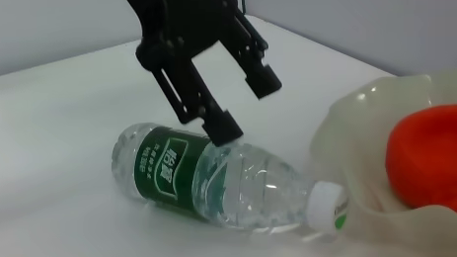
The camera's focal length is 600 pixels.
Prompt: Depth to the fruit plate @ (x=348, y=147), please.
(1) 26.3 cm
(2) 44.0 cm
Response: (2)

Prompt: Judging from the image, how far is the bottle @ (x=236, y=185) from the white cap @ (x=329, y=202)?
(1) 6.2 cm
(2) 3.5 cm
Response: (1)

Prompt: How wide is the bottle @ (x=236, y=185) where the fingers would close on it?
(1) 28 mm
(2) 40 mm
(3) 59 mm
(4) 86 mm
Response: (3)

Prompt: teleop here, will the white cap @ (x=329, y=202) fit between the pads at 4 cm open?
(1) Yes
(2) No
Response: (1)

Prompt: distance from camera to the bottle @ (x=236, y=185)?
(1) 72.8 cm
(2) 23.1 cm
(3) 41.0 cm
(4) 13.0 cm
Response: (3)

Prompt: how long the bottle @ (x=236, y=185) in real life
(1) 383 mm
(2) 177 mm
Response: (2)

